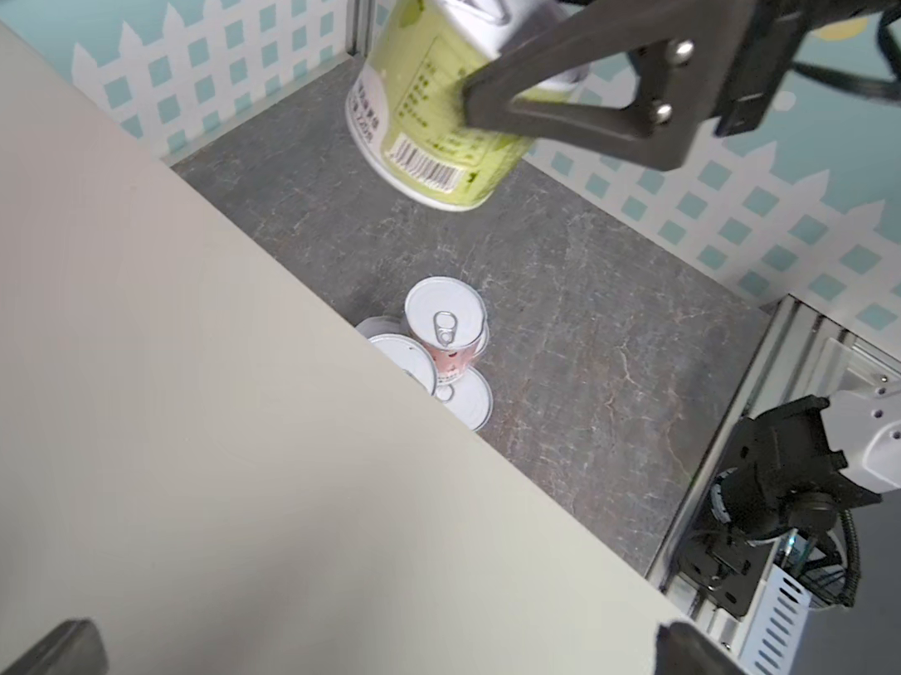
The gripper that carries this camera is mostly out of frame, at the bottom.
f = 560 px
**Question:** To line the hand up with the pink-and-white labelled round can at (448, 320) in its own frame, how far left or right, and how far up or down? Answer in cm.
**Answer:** right: 7.3 cm and down: 12.2 cm

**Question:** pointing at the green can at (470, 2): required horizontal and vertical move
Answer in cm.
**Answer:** right: 3.6 cm and up: 9.8 cm

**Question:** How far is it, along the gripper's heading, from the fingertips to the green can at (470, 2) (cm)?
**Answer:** 15.4 cm

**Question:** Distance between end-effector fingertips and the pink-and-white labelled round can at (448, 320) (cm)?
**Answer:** 41.5 cm

